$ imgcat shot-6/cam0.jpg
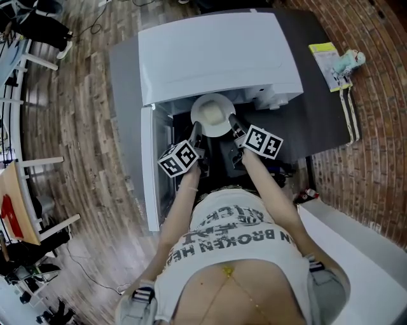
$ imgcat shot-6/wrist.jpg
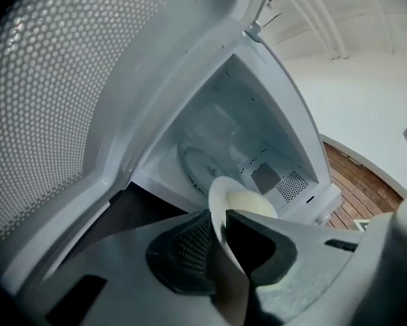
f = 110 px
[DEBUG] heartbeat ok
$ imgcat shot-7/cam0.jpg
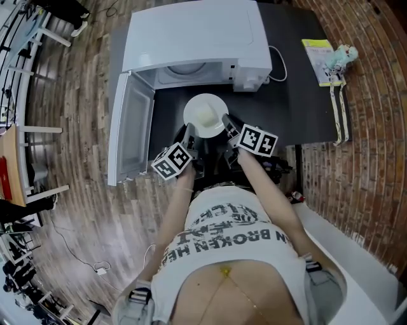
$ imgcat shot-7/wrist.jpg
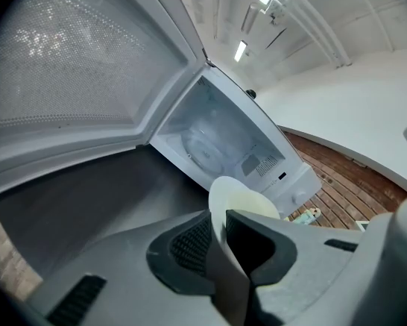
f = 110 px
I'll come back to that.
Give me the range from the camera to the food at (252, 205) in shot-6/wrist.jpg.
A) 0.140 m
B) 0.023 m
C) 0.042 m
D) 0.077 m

A

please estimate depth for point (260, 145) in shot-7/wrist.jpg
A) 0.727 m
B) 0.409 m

B

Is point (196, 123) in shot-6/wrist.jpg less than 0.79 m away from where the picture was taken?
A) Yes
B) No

A

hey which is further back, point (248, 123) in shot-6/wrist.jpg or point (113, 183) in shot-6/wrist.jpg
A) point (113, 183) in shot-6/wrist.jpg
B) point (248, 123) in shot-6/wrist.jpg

B

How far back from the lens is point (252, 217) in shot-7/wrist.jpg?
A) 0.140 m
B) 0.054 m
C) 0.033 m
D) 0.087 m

D

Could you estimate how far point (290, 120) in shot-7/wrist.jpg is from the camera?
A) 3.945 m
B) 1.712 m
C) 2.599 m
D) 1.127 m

D

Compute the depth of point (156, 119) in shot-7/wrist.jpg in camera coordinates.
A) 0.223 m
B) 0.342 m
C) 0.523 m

A

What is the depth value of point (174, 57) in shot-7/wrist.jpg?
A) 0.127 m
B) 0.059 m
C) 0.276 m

A

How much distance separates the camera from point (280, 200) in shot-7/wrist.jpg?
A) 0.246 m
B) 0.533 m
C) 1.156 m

A

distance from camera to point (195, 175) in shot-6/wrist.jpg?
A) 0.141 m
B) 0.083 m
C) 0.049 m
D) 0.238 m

D

